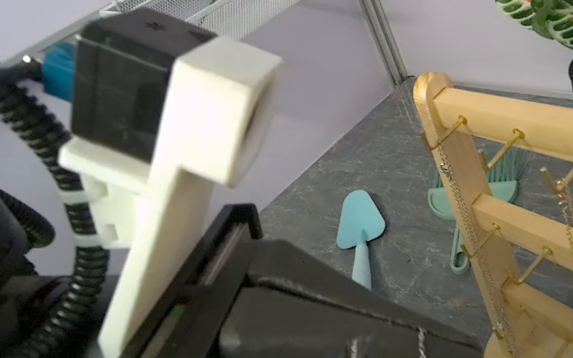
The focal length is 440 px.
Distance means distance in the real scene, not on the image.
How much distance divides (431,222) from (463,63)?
34.7 centimetres

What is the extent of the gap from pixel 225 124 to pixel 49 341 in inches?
3.59

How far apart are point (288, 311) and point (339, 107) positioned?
30.77 inches

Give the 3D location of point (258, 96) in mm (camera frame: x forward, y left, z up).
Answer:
(101, 6, 18)

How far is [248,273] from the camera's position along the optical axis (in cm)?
16.0

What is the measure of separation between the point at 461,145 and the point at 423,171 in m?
0.394

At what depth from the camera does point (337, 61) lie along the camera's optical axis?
874 mm

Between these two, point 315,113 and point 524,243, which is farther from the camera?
point 315,113

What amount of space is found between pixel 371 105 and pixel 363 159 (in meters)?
0.211

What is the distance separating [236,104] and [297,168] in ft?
2.562

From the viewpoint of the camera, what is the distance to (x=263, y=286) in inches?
6.22

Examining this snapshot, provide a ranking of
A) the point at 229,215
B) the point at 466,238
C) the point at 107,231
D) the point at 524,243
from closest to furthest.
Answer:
the point at 107,231 → the point at 229,215 → the point at 524,243 → the point at 466,238

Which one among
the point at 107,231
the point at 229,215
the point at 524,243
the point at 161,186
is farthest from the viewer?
the point at 524,243

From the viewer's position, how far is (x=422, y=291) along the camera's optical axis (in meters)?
0.513

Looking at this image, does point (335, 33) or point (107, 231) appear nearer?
point (107, 231)

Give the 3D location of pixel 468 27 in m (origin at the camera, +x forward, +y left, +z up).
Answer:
(0.717, -0.322, 0.249)

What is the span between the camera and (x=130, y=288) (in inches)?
5.12

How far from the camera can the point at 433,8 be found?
75.7 cm

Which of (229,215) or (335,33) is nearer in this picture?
(229,215)

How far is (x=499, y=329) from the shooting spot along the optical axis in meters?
0.356

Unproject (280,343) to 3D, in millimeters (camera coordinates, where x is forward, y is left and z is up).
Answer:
(133, 0, -43)

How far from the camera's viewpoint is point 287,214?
76.5 centimetres

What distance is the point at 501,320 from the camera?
0.350 metres
